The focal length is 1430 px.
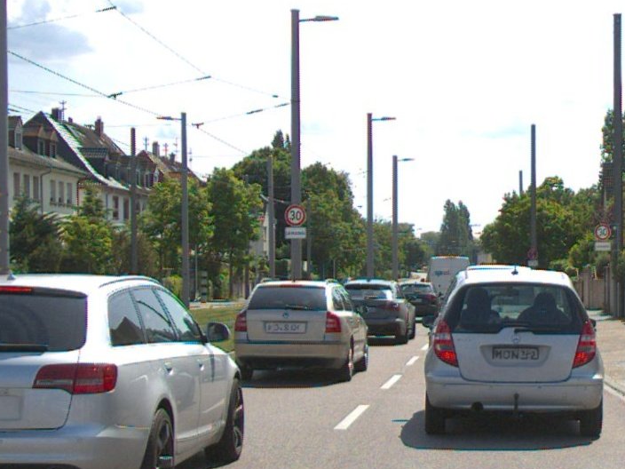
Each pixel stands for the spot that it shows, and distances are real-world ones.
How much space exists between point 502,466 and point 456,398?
161 centimetres

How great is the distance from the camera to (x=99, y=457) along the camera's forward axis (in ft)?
26.4

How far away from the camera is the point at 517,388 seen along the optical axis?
13.0 m

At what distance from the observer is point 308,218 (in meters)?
41.5

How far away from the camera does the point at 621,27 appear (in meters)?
53.4

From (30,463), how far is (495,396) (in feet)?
19.9

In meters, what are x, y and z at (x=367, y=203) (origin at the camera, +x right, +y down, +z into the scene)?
(2.62, -1.36, 67.39)

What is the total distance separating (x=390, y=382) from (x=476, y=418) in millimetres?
8188

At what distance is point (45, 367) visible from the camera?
319 inches

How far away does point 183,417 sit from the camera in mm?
9817

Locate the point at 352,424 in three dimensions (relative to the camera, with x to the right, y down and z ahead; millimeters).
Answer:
(423, 1885, 15000)

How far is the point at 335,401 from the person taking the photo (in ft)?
59.5

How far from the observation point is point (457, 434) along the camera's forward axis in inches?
555

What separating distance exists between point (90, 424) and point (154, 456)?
711mm

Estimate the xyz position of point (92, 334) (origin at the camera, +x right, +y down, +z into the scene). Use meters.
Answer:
(-1.20, 0.53, 8.17)

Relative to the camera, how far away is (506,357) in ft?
43.3
